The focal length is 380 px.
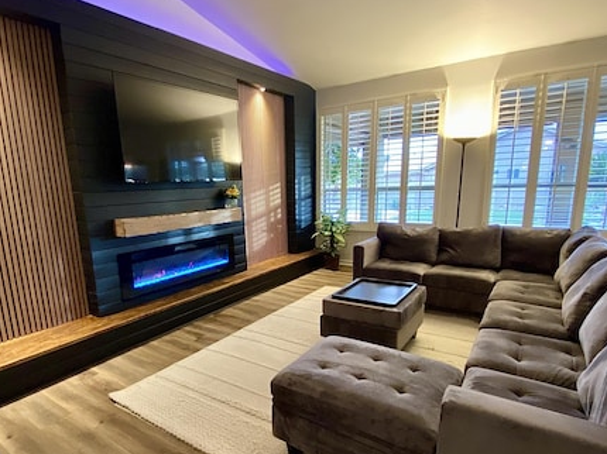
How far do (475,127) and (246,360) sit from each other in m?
3.89

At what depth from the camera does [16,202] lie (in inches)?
106

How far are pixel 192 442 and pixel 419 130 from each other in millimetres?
4714

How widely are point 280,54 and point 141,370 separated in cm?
407

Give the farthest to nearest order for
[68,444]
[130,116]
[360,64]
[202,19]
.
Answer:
[360,64] > [202,19] > [130,116] > [68,444]

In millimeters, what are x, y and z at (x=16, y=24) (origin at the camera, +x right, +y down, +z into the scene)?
(-2108, -1468, 2738)

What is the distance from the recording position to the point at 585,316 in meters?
2.18

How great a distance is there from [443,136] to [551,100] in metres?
1.13

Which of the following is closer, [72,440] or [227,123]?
[72,440]

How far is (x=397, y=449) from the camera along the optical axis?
142 cm

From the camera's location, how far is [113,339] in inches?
113

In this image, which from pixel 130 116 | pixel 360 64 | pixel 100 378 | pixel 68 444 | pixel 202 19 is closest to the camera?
pixel 68 444

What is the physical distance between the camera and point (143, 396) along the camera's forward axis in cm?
226

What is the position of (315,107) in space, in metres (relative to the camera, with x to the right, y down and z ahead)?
(0.16, -1.82, 6.05)

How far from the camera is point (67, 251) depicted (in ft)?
9.89

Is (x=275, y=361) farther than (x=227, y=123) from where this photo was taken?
No

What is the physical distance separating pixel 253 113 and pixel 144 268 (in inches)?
101

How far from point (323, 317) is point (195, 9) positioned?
11.1 feet

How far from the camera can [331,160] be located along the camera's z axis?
19.7 ft

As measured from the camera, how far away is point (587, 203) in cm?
443

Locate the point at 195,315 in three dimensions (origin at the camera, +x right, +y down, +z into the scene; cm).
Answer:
(-110, 90, 364)

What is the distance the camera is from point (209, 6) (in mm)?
3926

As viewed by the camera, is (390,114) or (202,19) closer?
(202,19)
